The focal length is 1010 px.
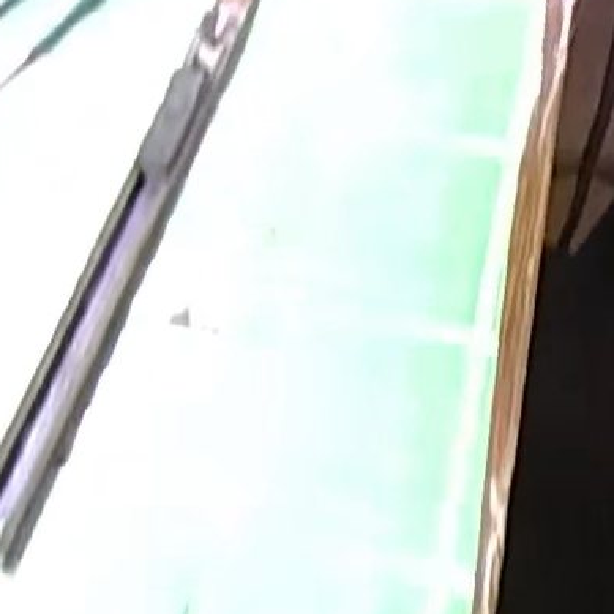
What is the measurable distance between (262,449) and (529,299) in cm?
6.4

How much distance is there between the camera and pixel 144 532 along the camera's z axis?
18.7 centimetres

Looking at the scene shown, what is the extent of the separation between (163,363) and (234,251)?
3.0 cm

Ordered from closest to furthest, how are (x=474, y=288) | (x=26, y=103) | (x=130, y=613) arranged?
(x=130, y=613)
(x=474, y=288)
(x=26, y=103)

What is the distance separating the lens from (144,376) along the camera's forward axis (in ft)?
0.662

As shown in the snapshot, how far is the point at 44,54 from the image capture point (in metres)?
0.244

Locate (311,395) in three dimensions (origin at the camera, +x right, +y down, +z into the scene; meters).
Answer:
(0.001, 0.017, 0.199)

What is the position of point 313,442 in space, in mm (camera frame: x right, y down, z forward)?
(1, 26, 195)

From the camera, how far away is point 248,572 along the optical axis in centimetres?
18.3

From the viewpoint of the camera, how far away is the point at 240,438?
195 mm

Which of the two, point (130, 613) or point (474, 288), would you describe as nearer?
point (130, 613)

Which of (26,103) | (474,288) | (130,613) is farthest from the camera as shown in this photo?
(26,103)

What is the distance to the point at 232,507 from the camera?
18.9cm

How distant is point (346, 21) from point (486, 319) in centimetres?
8.7

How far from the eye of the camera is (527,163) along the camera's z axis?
0.226 m

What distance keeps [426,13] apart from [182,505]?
0.440 feet

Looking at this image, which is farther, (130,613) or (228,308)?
(228,308)

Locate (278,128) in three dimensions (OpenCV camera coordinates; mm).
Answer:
(-6, -41, 231)

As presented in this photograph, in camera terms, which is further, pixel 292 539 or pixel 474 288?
pixel 474 288

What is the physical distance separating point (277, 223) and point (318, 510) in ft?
0.212

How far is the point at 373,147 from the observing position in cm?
22.8

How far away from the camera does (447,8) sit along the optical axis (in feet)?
0.816

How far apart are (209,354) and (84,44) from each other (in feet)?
0.297
